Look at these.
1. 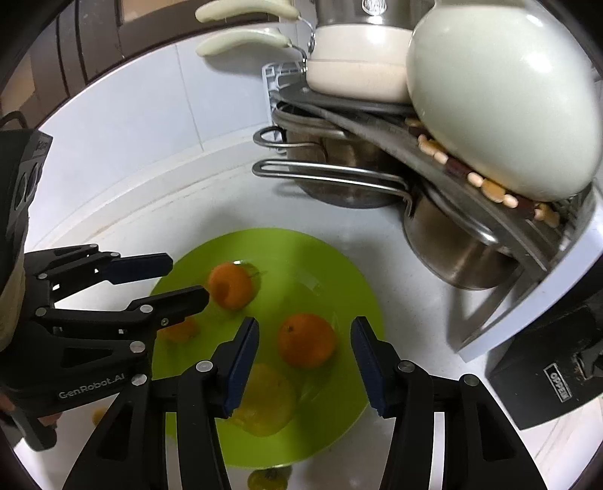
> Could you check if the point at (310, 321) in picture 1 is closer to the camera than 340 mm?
Yep
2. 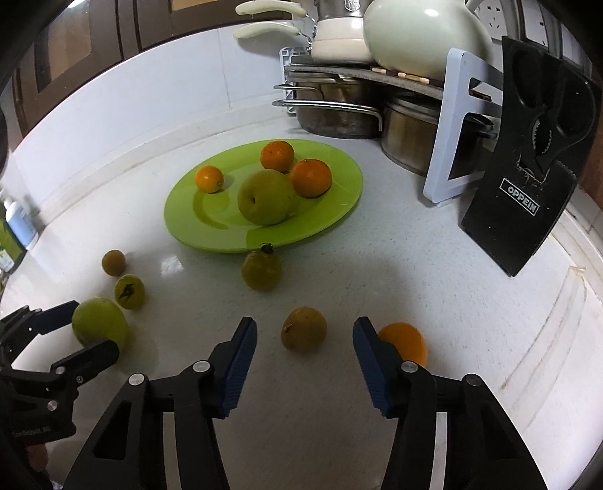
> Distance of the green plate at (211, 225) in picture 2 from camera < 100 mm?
Nope
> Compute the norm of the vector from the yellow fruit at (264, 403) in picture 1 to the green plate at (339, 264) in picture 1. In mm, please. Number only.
136
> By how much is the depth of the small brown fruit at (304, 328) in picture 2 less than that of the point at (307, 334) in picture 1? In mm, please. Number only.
25
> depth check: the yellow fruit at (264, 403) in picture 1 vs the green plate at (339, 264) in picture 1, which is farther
green plate
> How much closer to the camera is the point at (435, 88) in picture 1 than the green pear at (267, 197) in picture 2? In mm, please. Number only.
90
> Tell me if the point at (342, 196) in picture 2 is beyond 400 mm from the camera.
Nope
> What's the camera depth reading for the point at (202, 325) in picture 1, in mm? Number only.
193
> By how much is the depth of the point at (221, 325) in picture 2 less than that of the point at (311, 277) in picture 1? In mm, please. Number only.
62
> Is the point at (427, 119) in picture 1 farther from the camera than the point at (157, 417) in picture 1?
Yep
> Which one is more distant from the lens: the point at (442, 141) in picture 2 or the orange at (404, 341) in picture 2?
point at (442, 141) in picture 2
